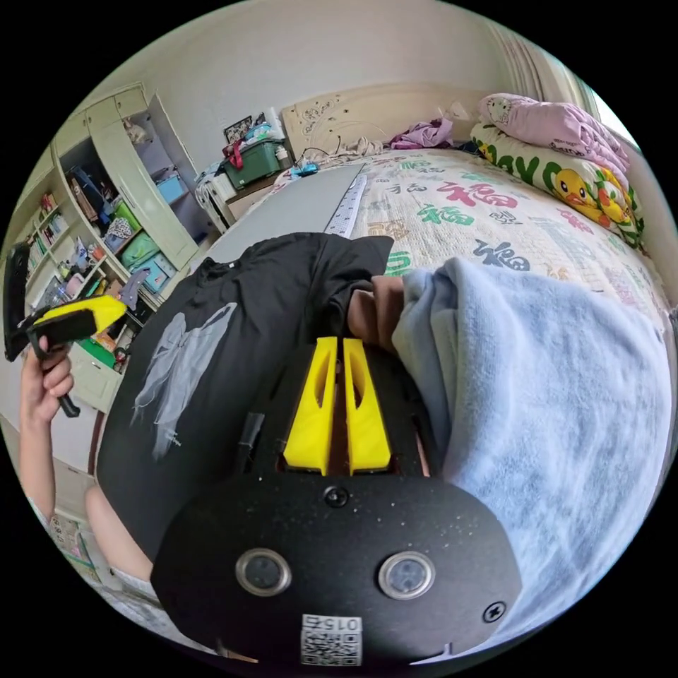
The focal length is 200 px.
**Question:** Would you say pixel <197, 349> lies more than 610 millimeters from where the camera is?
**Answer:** No

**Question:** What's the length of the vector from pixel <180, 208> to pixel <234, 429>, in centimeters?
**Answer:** About 334.1 centimeters

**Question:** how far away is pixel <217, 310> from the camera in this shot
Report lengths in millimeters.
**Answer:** About 362 millimeters

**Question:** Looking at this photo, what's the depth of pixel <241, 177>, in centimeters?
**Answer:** About 150.7 centimeters

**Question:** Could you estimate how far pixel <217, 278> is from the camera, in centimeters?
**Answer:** About 45.8 centimeters

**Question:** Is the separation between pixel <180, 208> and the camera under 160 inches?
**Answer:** Yes

